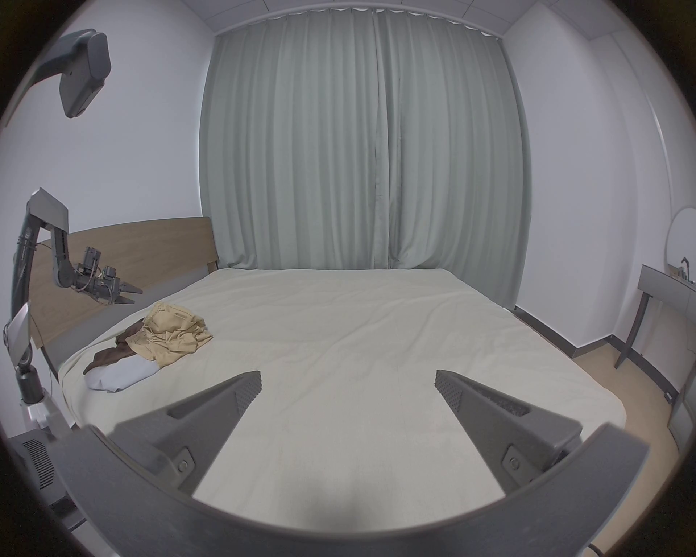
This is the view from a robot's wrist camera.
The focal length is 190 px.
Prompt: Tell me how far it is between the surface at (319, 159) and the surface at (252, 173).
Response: Approx. 0.54 meters.

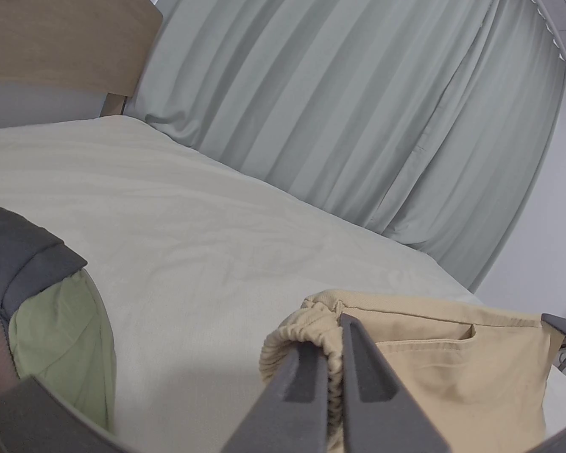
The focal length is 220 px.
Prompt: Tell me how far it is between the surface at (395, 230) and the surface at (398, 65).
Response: Approx. 0.95 meters.

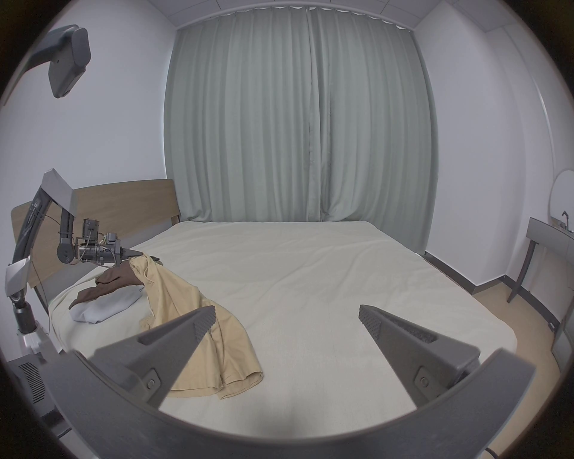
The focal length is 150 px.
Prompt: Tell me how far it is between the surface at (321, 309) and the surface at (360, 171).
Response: Approx. 1.26 meters.

